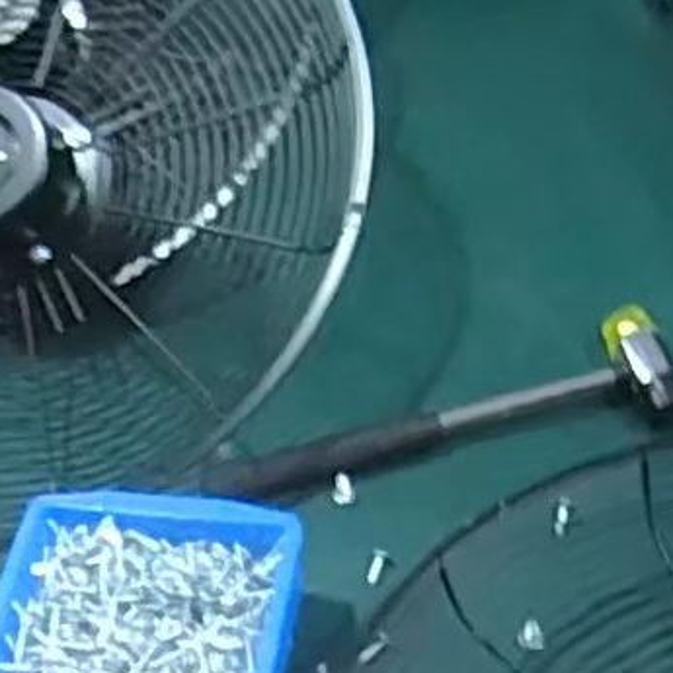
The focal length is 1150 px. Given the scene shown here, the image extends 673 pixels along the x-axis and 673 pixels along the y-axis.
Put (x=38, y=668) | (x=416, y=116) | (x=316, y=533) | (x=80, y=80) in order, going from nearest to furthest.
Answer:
1. (x=38, y=668)
2. (x=316, y=533)
3. (x=80, y=80)
4. (x=416, y=116)

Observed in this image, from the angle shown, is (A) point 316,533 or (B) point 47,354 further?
(B) point 47,354

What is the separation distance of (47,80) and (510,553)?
1.353ft

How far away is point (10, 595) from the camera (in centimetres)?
53.1

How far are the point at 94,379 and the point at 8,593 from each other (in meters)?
0.169

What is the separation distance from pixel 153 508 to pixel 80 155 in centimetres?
24.2

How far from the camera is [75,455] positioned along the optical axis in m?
0.644

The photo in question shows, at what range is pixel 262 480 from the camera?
2.019ft

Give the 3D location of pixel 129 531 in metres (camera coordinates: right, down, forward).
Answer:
(-0.100, 0.095, 0.555)

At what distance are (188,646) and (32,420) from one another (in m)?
0.196

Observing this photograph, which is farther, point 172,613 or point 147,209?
point 147,209

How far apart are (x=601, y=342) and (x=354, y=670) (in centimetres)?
24.9

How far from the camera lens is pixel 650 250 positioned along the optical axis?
73.2cm

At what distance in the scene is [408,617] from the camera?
0.556 meters

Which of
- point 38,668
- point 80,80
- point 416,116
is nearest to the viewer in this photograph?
point 38,668

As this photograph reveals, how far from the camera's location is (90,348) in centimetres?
67.9

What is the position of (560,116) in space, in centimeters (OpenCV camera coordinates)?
(15.9, -15.4, 83.1)

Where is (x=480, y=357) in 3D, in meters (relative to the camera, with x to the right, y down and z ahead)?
(0.085, 0.013, 0.678)

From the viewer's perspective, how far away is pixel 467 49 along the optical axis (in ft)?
2.922

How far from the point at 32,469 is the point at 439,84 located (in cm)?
41.2

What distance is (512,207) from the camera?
2.511ft

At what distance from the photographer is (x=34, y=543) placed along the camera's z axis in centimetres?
55.2
